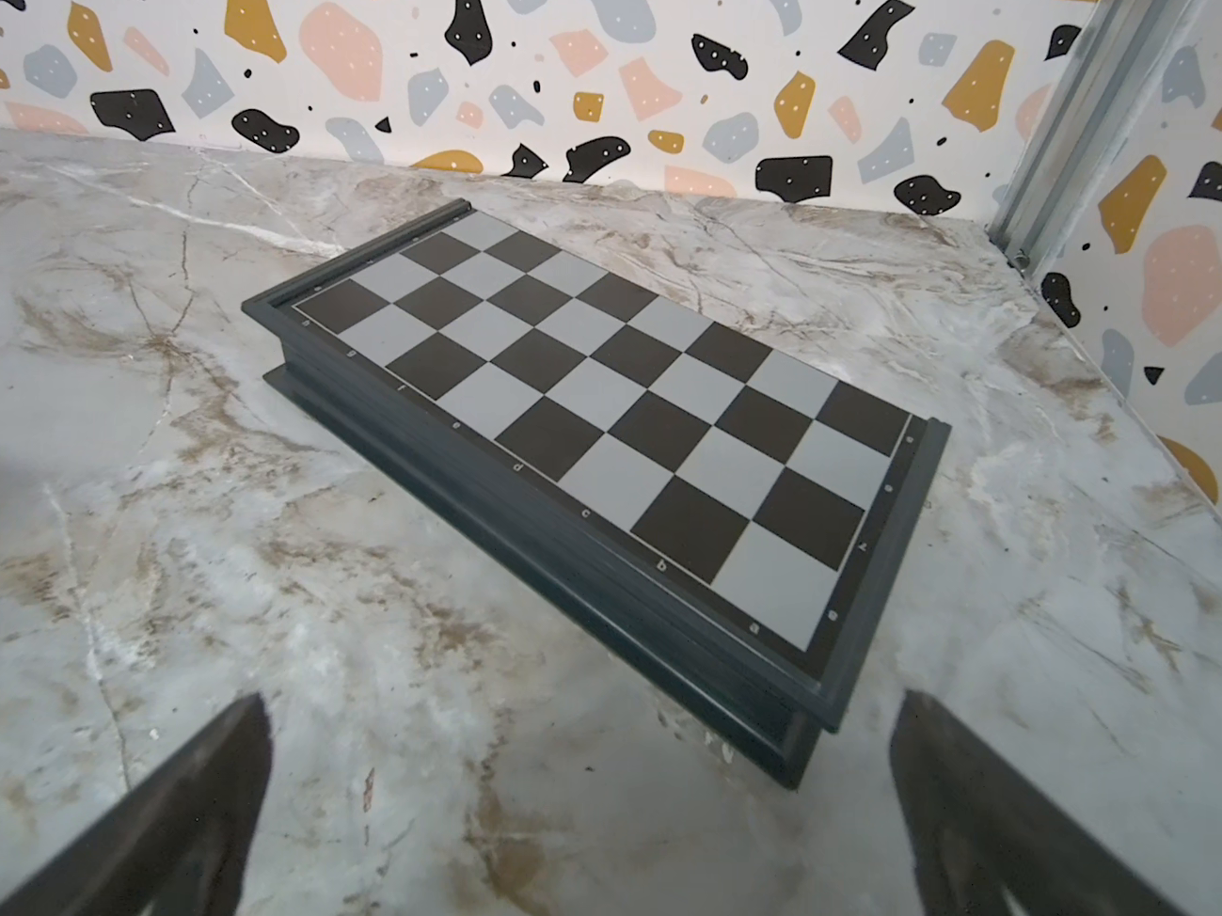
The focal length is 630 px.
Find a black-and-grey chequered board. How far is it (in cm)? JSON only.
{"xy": [688, 434], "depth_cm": 22.0}
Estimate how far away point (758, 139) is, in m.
0.458
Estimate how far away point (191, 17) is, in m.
0.436
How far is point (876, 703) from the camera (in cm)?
19.4
